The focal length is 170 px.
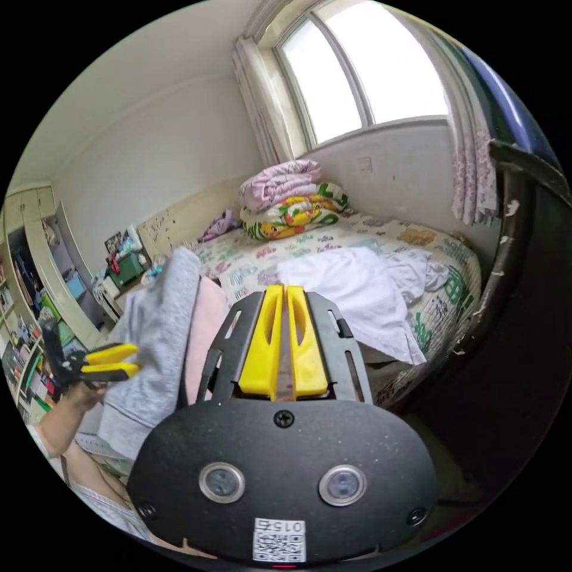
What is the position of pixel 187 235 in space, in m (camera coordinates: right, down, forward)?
(-1.817, -1.051, 2.730)

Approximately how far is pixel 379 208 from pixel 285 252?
36.65 inches

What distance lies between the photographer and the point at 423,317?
1.320 ft

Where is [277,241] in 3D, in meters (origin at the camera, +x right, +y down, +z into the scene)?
(-0.062, -0.452, 1.467)

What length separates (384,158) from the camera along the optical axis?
87.1 centimetres

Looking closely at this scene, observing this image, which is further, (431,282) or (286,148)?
(286,148)

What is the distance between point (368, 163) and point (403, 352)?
143.3 cm

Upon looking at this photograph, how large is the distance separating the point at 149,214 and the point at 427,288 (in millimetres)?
3856

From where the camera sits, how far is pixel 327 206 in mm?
1513

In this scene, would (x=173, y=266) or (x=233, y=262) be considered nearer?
(x=173, y=266)

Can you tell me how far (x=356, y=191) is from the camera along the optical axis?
1.375 metres

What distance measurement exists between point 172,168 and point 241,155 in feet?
4.459

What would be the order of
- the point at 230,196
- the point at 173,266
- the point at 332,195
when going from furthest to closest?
1. the point at 230,196
2. the point at 332,195
3. the point at 173,266

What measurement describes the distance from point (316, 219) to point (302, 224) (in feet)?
0.441

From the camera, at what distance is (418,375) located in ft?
1.264

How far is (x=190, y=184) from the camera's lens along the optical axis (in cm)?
248.7

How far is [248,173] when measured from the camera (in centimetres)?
282.2

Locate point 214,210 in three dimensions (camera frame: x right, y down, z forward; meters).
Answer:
(-1.338, -1.540, 2.810)

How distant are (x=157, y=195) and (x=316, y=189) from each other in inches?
114.67

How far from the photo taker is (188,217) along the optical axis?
104.94 inches

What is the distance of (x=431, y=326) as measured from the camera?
1.259 feet

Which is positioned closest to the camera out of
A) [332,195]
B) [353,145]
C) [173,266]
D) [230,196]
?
[173,266]
